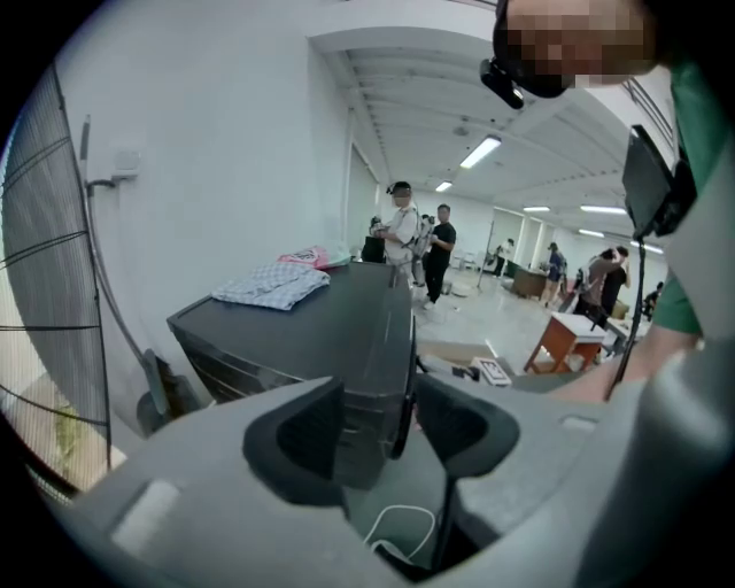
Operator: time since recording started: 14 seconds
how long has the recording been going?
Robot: 14 seconds
Operator: Work out which of pixel column 425, row 132 and the spot seen at column 333, row 333 is closer to the camera.
Robot: The spot seen at column 333, row 333.
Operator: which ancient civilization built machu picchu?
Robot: the inca built machu picchu in the 15th century.
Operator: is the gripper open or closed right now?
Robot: it's open, with a gap between the two black jaws.
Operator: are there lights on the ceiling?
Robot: yes, there are several long lights up there.
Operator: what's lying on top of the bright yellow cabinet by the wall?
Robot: the cabinet is actually black or dark grey, and there's a folded checkered cloth and a pink and white item on it.
